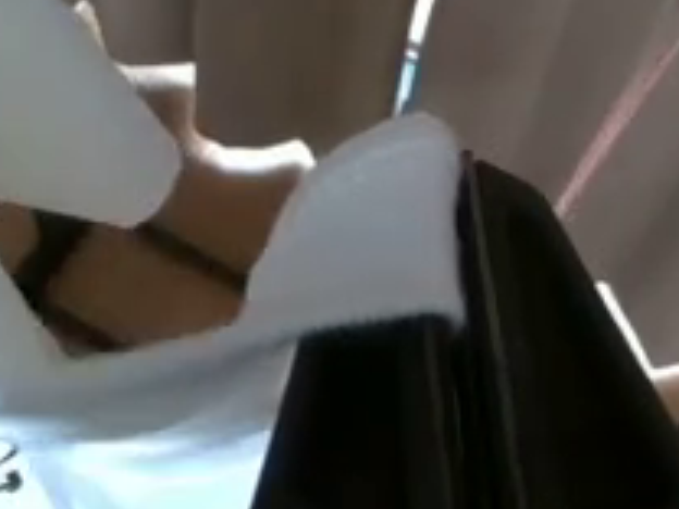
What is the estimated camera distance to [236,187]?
1511 mm

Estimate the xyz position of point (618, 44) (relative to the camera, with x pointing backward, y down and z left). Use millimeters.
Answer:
(-948, -188, -252)

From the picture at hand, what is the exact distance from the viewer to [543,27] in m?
1.032

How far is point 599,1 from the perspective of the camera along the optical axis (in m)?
0.948

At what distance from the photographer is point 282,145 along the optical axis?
1510 millimetres

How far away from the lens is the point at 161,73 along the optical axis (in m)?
1.538

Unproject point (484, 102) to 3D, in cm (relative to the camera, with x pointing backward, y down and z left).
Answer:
(-115.6, -16.5, -16.0)

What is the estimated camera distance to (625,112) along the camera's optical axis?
100.7 cm

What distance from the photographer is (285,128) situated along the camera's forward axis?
1.461 metres

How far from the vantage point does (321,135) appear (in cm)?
142.5

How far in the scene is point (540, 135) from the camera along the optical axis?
3.855 ft
